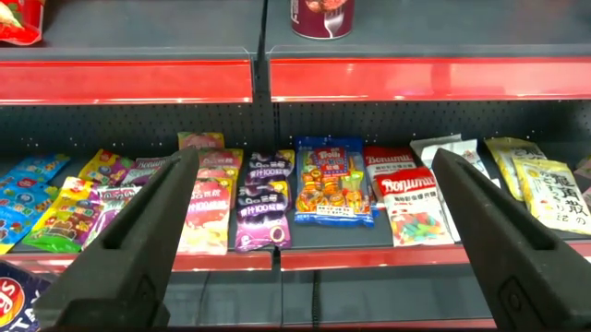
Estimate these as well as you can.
**Question:** Can you tell me which is farther away, pixel (x=227, y=232) or pixel (x=186, y=60)?
**Answer:** Pixel (x=227, y=232)

**Question:** Find the depth of pixel (x=554, y=225). Round it.
**Answer:** Approximately 62 centimetres

**Question:** What's the depth of pixel (x=126, y=80) in this frame? Round it.
**Answer:** Approximately 28 centimetres

**Question:** How far apart are pixel (x=227, y=232) and pixel (x=126, y=80) in real space, point to point? Round it.
**Answer:** Approximately 39 centimetres

**Question:** Pixel (x=43, y=203) and pixel (x=167, y=251): which is further from the camera?
**Answer:** Pixel (x=43, y=203)

**Question:** what is distance of pixel (x=575, y=118) to the camera
Round it.
**Answer:** Approximately 76 centimetres

